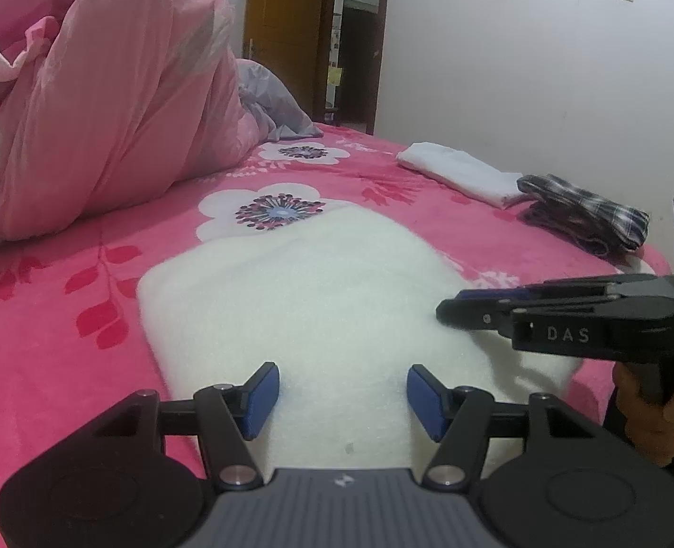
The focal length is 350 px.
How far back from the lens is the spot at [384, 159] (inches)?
33.2in from the camera.

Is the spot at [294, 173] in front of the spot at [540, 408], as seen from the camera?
nope

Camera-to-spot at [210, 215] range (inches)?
Depth: 19.2in.

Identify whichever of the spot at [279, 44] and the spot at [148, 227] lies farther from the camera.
The farther one is the spot at [279, 44].

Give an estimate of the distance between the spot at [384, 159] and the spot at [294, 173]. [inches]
Around 10.9in, point to point.

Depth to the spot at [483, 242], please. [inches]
The depth is 18.4in.

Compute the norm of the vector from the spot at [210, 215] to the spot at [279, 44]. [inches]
Estimated: 80.3in.

